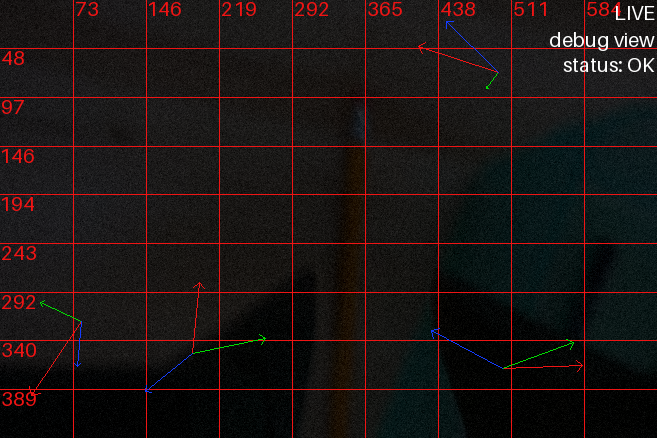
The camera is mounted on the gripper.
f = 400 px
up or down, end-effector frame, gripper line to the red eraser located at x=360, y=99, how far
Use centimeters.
up 4.8 centimetres
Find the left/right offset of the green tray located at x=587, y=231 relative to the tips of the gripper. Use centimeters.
right 9.9 centimetres
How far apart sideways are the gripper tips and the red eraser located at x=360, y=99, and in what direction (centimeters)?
left 0.5 centimetres
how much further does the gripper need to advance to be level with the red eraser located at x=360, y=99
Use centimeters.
about 6.3 centimetres
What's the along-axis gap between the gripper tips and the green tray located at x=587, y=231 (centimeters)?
about 6.9 centimetres
